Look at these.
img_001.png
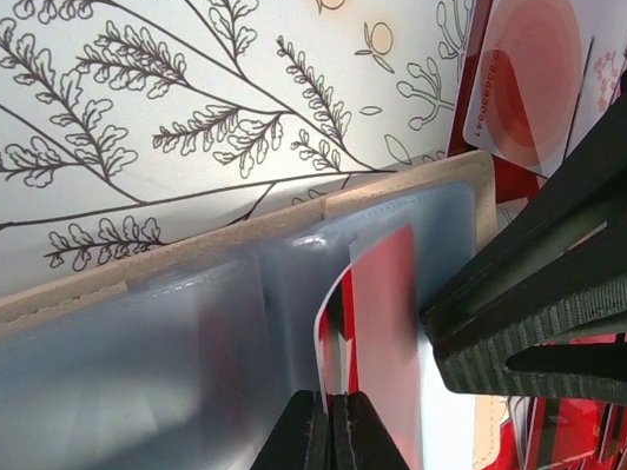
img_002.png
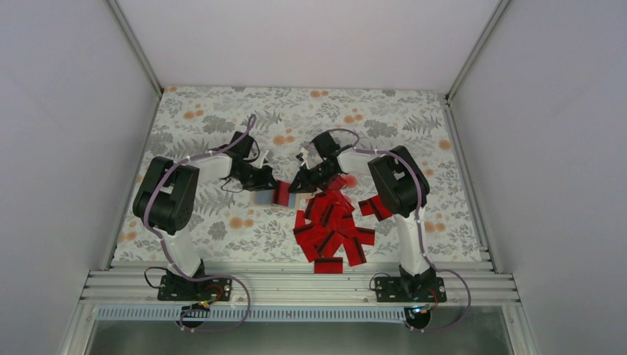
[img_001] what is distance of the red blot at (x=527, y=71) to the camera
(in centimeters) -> It's about 14.7 centimetres away.
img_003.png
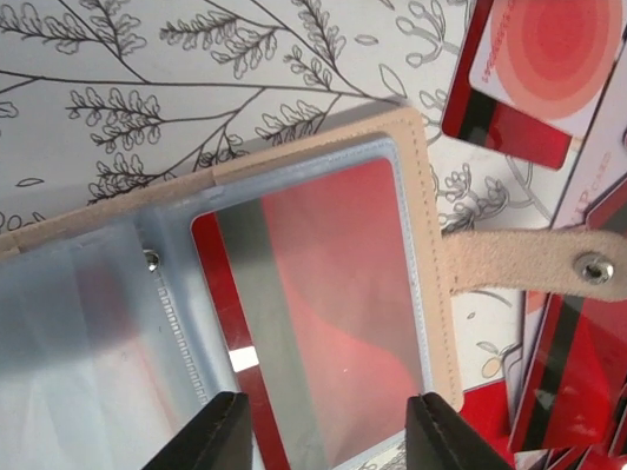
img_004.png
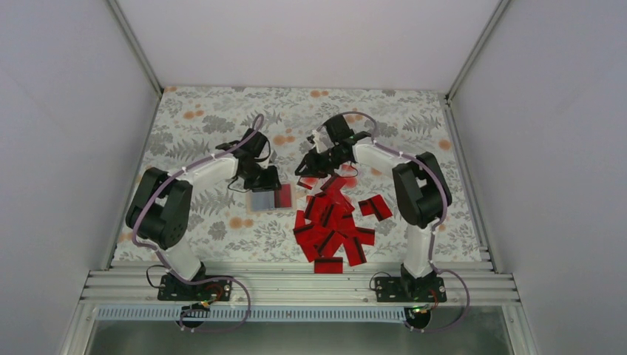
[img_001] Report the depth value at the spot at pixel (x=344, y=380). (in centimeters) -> Depth: 11.3 centimetres.
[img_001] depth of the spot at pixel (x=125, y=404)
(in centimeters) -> 8.7 centimetres, roughly.
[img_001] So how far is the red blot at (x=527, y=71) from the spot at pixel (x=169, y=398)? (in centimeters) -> Just about 12.9 centimetres.
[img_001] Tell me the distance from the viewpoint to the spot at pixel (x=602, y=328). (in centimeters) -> It's 13.3 centimetres away.
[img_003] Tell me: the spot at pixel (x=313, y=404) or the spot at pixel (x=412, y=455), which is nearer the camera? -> Closer: the spot at pixel (x=412, y=455)
